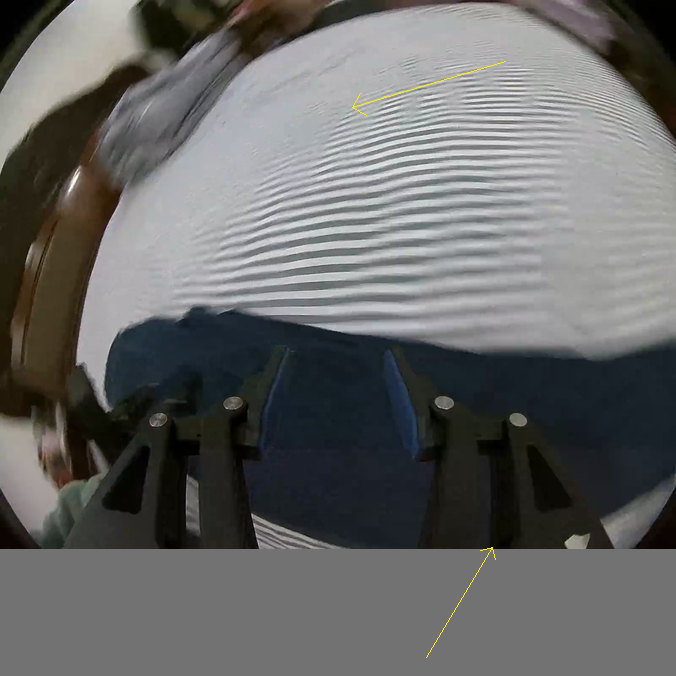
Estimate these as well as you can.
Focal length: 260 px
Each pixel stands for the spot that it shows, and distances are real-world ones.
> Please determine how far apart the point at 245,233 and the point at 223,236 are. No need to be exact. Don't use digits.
forty-seven millimetres
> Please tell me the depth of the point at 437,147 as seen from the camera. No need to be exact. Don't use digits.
two hundred fifty-eight millimetres
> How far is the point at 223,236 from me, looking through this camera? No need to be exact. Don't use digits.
three hundred fifty millimetres
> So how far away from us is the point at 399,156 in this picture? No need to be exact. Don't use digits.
two hundred seventy-two millimetres
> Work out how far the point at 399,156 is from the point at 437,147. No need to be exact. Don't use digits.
forty-eight millimetres
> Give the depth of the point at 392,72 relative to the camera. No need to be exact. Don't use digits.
three hundred forty-one millimetres
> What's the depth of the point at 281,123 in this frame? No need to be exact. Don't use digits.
three hundred ninety-eight millimetres
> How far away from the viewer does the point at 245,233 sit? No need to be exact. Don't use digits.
three hundred thirty-one millimetres
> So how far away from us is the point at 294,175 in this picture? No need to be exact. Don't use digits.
three hundred twenty-nine millimetres
